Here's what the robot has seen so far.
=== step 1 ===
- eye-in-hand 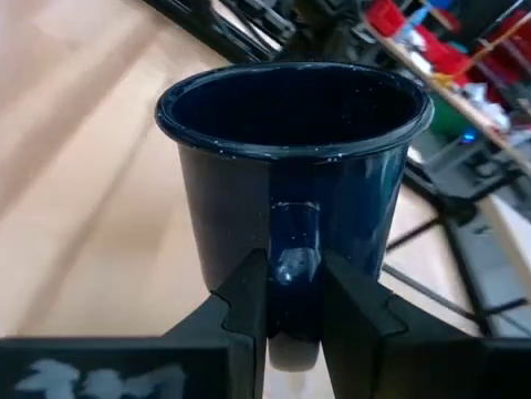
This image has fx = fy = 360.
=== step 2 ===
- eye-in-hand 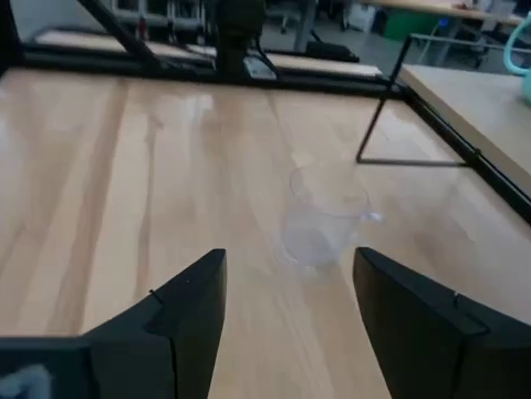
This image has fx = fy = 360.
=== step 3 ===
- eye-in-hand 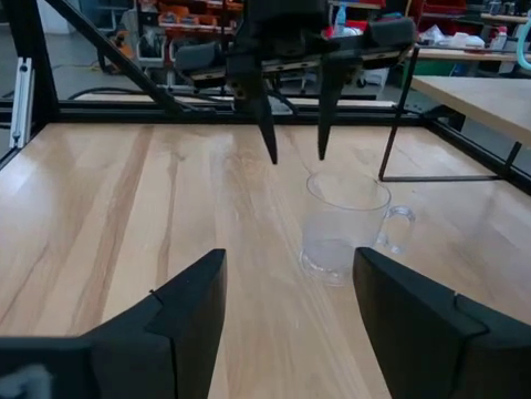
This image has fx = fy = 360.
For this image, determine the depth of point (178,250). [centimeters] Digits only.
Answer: 34.7
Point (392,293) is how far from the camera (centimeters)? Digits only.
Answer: 8.1
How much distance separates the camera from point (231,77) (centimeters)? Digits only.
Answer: 27.7
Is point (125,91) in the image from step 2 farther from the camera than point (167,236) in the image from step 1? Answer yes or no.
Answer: yes
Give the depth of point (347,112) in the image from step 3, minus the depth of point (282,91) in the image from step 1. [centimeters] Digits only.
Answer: 55.8
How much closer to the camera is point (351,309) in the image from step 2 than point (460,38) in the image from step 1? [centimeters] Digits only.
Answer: 329.2
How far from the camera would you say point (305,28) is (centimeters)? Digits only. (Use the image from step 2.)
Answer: 248.1
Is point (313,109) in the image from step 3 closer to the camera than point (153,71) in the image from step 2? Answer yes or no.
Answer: no
